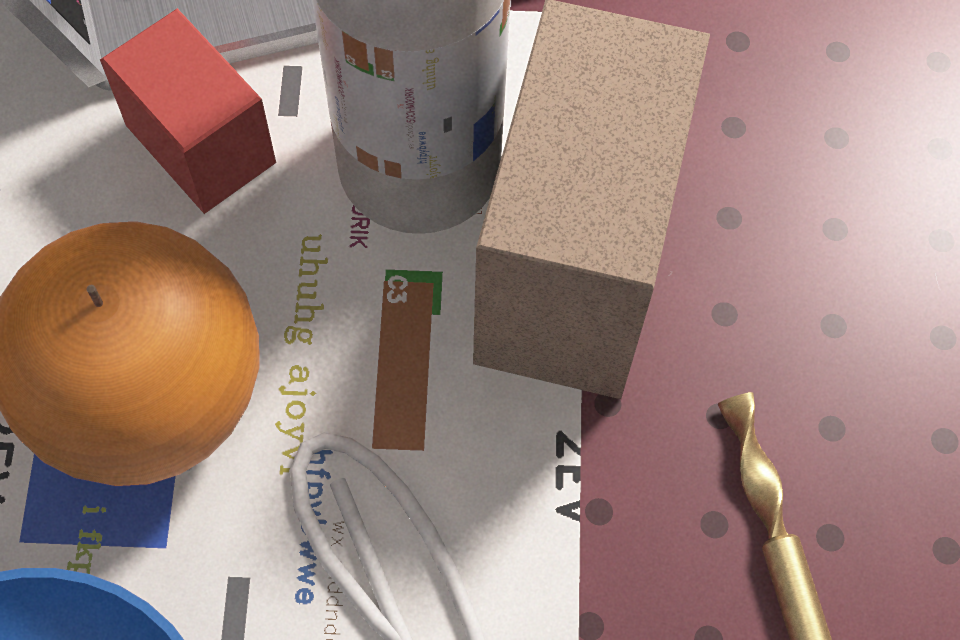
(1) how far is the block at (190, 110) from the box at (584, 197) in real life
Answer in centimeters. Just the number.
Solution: 14.7
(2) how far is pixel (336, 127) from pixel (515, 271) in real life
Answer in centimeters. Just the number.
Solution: 9.6
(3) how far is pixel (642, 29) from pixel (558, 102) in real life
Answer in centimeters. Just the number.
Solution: 3.7
